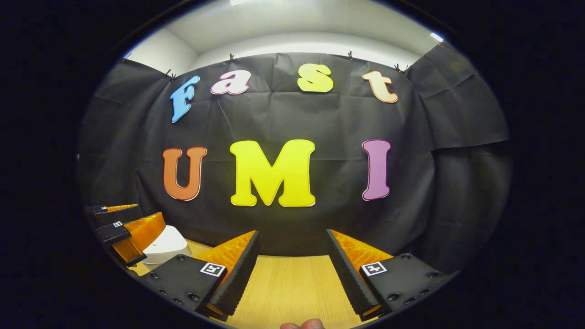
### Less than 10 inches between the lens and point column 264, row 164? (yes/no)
no

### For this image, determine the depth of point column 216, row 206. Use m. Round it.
0.58

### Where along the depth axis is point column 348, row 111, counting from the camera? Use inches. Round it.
24

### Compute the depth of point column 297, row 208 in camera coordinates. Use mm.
575

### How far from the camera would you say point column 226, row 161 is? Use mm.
588

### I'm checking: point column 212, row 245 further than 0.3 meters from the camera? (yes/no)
yes

